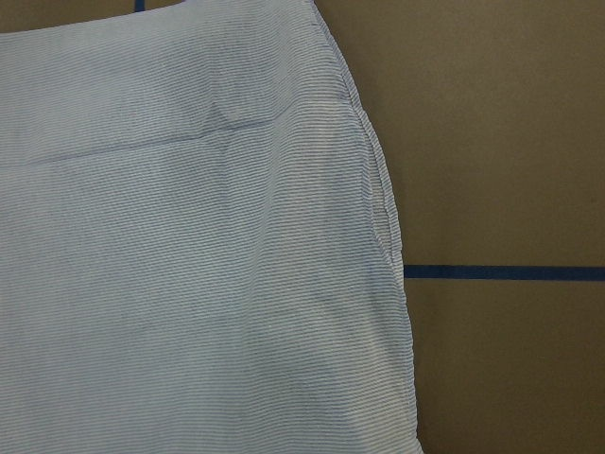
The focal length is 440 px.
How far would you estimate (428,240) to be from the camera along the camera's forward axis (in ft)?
1.068

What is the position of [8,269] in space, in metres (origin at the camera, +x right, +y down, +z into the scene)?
(-0.260, 0.038, 0.383)

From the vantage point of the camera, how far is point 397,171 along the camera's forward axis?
336 millimetres

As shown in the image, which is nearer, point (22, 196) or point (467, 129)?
point (467, 129)

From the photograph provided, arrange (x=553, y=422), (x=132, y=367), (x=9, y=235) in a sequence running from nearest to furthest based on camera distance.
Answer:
(x=553, y=422) → (x=132, y=367) → (x=9, y=235)

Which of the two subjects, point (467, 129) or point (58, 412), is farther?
point (58, 412)

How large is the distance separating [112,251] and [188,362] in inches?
4.47

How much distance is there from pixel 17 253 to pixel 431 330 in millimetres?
355

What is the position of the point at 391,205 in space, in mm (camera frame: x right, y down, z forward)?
(67, -15, 332)

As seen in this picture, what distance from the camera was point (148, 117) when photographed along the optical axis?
0.378 m

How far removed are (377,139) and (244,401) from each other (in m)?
0.226

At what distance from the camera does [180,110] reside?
0.374 metres

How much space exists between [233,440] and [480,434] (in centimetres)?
17.9

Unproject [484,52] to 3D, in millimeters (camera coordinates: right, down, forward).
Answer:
(139, -133, 335)

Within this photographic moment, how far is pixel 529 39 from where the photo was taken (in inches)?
13.01

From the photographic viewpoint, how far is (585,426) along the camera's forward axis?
29.4 centimetres

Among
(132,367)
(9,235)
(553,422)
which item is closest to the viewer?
(553,422)

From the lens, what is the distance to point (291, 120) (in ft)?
1.160

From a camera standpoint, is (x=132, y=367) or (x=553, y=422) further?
(x=132, y=367)

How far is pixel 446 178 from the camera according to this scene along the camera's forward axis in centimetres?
32.9

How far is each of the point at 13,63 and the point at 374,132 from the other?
346 millimetres

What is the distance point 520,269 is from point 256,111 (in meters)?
0.236

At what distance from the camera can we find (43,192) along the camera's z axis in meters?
0.385
